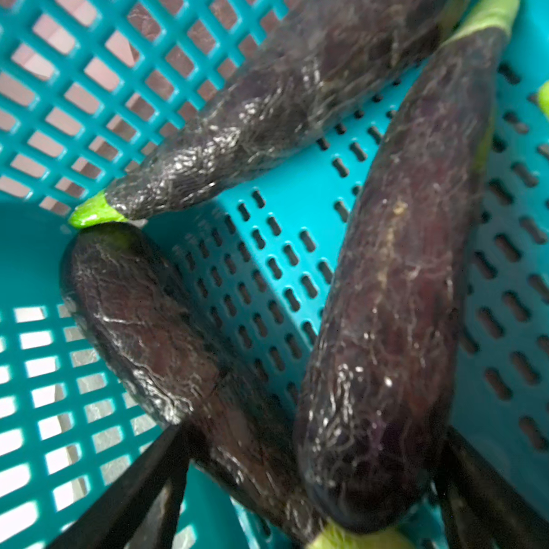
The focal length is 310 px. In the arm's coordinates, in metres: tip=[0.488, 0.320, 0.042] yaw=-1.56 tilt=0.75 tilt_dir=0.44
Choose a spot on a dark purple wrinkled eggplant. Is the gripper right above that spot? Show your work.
Dark purple wrinkled eggplant: at (397, 285)
Where the gripper would land: (330, 426)
Error right in the image ≈ 0.030 m
Error up in the image ≈ 0.042 m
Image right, in the arm's axes = (cos(yaw), sin(yaw)) = (cos(-1.56), sin(-1.56)) = (0.011, -1.000)
Image up, in the arm's axes = (-sin(yaw), cos(yaw)) = (1.000, 0.011)
Move = error right × image right + error up × image up = 0.030 × (0.011, -1.000) + 0.042 × (1.000, 0.011) = (0.042, -0.030) m
Target = tip + move = (0.488, 0.320) + (0.042, -0.030) = (0.530, 0.290) m
Distance to move = √(0.042² + (-0.030)²) = 0.052 m
Lined up (within 0.02 m)? 0.052 ≥ 0.02, so no
